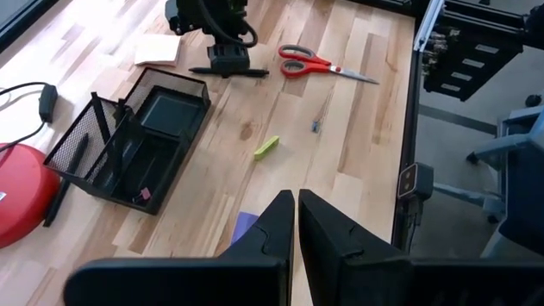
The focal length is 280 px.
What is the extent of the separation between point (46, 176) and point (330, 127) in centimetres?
42.5

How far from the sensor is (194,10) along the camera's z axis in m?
0.379

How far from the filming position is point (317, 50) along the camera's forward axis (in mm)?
552

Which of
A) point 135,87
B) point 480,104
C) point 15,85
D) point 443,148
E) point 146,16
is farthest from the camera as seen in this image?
point 480,104

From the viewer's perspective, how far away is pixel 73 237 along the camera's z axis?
1.203 feet

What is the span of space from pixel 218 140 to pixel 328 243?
0.393m

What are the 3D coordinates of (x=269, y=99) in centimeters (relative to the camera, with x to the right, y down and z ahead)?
(-0.4, -9.3, 49.0)

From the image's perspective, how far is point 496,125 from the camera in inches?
62.06

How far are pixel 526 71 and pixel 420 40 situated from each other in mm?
1853

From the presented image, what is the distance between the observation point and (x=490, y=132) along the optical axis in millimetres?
1552

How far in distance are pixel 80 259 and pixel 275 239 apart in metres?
0.396

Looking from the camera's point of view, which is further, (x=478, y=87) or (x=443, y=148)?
(x=443, y=148)

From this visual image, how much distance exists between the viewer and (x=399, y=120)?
1.588 feet

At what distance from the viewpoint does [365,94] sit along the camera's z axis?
507 millimetres

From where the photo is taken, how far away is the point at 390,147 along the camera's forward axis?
458 millimetres

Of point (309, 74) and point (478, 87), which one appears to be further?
point (478, 87)

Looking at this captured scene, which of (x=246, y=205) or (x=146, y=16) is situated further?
(x=146, y=16)

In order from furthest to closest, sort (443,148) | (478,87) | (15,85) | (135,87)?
(443,148)
(478,87)
(15,85)
(135,87)

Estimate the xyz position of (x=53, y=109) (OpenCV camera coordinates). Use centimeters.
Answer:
(-35.3, -7.1, 44.8)

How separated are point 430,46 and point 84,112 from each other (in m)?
0.712

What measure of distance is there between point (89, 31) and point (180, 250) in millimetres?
469

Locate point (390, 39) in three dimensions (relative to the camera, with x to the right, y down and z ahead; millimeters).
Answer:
(247, -238, 579)

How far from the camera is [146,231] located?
37.6 centimetres
